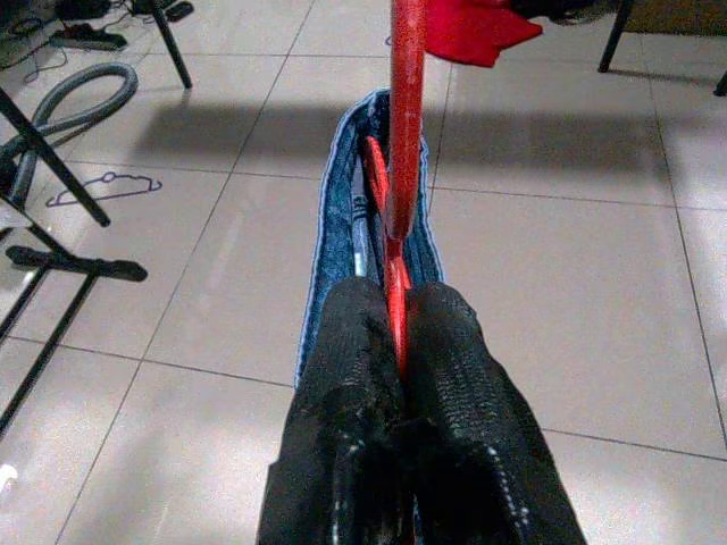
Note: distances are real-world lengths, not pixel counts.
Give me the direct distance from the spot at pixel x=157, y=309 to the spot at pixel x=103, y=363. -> They're about 15.3 centimeters apart.
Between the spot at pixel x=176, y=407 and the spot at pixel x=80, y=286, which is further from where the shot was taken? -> That's the spot at pixel x=80, y=286.
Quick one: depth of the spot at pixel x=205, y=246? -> 109.6 centimeters, roughly.
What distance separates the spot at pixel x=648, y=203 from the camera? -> Looks like 102.4 centimeters.
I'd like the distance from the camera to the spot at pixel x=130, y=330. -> Maybe 100.9 centimeters.
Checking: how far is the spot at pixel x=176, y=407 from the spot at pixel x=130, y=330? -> I'd say 21.9 centimeters.
